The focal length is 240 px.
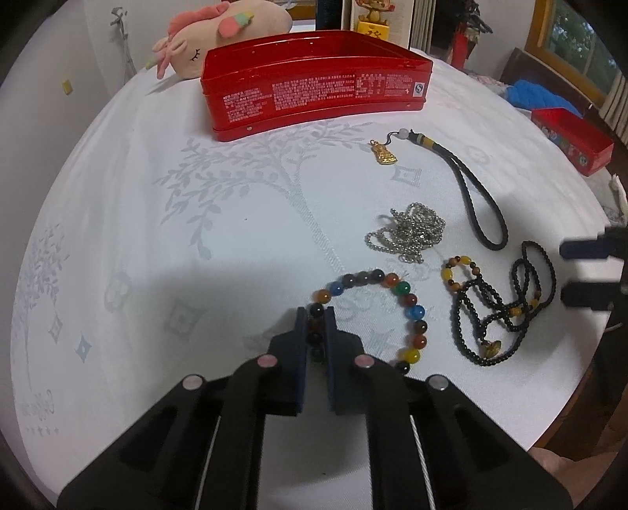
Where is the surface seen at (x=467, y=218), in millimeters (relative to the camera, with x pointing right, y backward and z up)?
(114, -152, 30)

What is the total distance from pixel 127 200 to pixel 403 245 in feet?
0.79

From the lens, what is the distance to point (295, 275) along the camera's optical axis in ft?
0.44

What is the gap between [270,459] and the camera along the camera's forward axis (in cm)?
8.7

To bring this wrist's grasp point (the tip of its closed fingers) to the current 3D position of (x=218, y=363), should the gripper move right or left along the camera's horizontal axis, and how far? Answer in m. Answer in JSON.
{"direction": "left", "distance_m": 0.051}

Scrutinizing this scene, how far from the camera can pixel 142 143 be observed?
0.733 ft

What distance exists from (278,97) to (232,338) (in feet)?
0.65

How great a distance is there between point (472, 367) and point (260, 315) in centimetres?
12.3

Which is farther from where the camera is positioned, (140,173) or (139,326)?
(140,173)

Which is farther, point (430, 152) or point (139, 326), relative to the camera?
point (430, 152)

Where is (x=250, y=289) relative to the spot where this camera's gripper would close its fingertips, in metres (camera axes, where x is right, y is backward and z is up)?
(-0.036, -0.001, 0.017)

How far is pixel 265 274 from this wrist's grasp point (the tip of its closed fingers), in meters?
0.04

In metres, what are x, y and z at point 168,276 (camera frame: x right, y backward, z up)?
(-0.096, -0.136, -0.012)

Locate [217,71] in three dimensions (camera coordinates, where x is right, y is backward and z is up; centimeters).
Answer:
(-16.0, -28.5, 30.8)

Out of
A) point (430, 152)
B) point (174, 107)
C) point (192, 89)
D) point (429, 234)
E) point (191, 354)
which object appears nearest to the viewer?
point (191, 354)

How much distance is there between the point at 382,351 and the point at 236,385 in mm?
76

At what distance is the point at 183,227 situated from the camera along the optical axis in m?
0.15

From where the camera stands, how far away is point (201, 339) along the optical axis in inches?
4.62

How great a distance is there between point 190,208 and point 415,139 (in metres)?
0.21

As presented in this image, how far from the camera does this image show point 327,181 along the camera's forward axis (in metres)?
0.17

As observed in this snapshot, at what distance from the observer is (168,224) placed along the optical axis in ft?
0.51

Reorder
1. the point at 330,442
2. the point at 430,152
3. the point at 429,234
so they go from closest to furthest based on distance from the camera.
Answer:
1. the point at 330,442
2. the point at 429,234
3. the point at 430,152

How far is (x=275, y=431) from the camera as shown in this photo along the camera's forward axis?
9.5cm

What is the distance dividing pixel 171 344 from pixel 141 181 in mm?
171

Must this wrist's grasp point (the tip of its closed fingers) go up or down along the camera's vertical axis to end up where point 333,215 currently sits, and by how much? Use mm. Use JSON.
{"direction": "up", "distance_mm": 63}

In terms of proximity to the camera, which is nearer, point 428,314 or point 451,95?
point 428,314

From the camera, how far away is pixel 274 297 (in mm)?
129
